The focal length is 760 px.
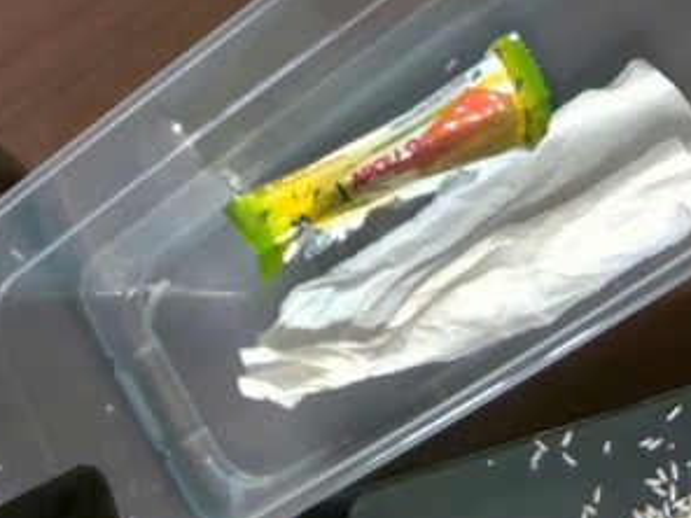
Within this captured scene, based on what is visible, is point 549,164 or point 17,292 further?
point 17,292

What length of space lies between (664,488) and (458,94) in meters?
0.17

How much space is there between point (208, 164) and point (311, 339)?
0.295 feet

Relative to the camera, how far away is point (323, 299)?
313 millimetres

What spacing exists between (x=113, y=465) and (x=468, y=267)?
17.5cm

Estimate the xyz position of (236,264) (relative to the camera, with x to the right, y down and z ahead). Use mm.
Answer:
(-45, 3, 343)

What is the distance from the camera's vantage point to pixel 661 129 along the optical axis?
0.846ft

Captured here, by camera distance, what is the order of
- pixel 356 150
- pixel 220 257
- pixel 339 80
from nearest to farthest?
pixel 356 150 < pixel 339 80 < pixel 220 257

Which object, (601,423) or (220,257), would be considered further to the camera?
(220,257)

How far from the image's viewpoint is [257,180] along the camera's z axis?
13.12 inches

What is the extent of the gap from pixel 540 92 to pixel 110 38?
21.2cm

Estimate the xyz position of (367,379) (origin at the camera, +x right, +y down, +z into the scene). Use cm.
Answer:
(1.0, 4.7, 29.8)

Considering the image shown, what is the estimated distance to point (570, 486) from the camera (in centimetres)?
28.9

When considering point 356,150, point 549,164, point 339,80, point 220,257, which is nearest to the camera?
point 549,164

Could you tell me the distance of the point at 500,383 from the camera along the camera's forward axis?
0.29 metres

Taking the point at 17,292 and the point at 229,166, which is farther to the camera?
the point at 229,166

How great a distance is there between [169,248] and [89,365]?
0.06m

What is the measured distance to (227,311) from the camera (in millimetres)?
346

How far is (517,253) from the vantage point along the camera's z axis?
273mm

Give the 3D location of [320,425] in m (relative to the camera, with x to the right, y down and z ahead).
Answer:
(-0.009, 0.071, 0.330)

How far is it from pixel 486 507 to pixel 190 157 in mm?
191

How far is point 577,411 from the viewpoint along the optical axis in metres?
0.29

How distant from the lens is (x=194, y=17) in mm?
364
